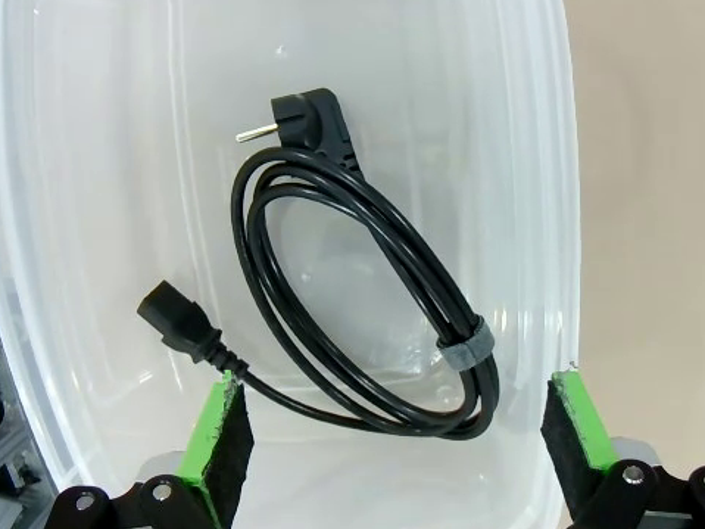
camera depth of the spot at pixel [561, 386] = 12.6 centimeters.
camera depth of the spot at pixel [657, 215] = 25.9 centimeters.
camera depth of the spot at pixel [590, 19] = 23.9 centimeters.
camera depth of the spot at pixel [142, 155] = 26.3 centimeters.
